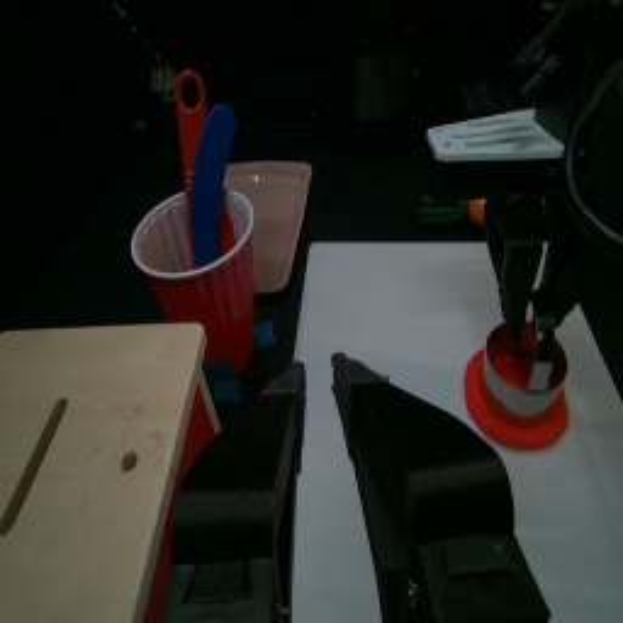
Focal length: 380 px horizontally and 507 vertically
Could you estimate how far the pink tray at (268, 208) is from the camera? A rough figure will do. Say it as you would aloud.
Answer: nineteen inches
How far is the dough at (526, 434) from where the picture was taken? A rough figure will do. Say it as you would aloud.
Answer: eleven inches
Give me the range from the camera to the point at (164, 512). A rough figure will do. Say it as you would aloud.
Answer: seven inches
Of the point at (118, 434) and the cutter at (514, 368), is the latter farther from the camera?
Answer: yes
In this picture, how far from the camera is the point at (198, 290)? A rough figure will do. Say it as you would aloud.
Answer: eleven inches
